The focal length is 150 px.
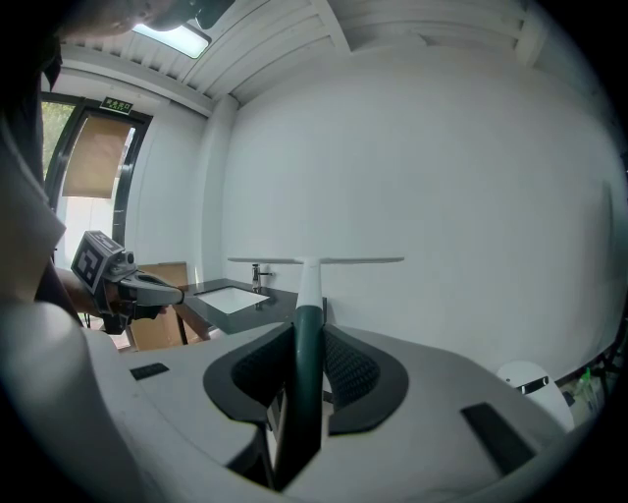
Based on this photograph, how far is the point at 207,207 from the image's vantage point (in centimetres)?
113.7

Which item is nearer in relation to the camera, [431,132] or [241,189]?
[431,132]

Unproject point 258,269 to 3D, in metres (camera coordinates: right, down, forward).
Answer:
(-0.373, 0.128, 0.964)

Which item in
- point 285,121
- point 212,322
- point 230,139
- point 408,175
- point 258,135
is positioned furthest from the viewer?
point 230,139

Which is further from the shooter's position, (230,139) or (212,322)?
(230,139)

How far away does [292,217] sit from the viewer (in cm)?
87.4

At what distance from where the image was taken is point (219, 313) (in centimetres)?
54.4

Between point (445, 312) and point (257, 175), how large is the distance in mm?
1417

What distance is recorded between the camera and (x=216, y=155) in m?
1.134

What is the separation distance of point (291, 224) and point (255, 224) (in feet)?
1.089

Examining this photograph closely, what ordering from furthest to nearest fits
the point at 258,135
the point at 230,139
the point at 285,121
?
1. the point at 230,139
2. the point at 258,135
3. the point at 285,121

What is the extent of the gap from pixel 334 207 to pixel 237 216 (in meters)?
0.829

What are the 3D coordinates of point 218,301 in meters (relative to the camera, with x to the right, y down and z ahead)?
(-0.529, 0.279, 0.717)

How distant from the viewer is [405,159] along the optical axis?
564 mm

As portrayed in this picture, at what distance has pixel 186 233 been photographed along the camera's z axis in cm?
126.7

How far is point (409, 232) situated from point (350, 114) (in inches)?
29.45

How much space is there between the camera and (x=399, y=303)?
60.4cm

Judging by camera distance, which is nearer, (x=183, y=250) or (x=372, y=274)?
(x=372, y=274)

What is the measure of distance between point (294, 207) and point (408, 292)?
0.752m

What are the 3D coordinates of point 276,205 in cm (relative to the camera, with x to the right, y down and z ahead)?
(-24.6, -29.5, 93.3)

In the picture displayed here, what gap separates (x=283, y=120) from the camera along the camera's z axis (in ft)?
2.956

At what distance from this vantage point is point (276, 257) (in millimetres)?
947

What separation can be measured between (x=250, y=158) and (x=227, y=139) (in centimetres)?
55.2
